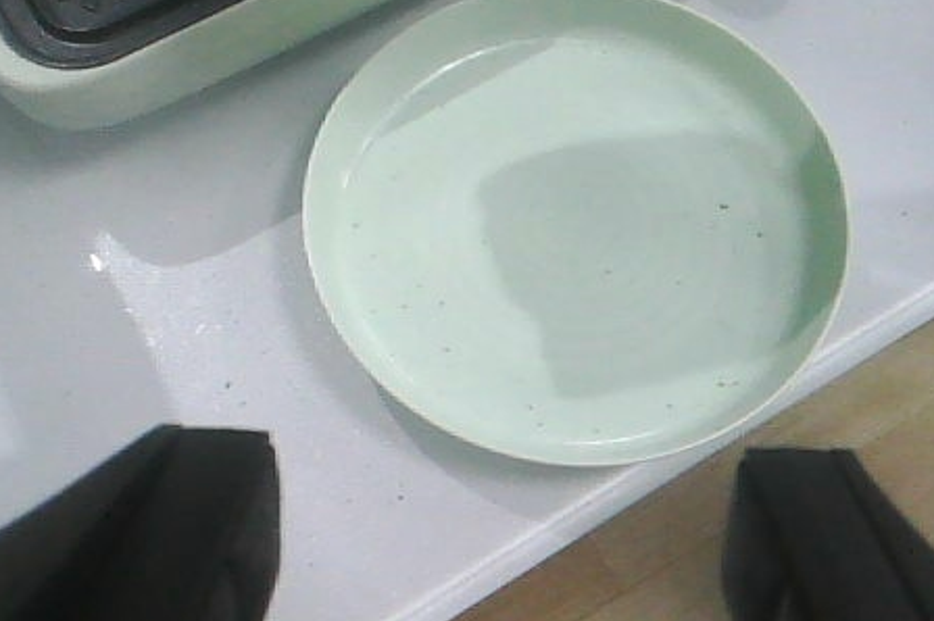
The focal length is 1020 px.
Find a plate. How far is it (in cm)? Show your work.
Position in the image: (576, 205)
Edge pixels: (305, 225), (845, 225)
Size in pixels = 845 - 305 = 540 px
Actual size ≈ 18.3 cm
Depth = focal length · actual size / size in pixels = 1020 · 18.3 / 540 = 34.6 cm
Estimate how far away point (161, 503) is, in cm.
9.5
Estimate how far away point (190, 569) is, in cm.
8.7
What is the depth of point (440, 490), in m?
0.322
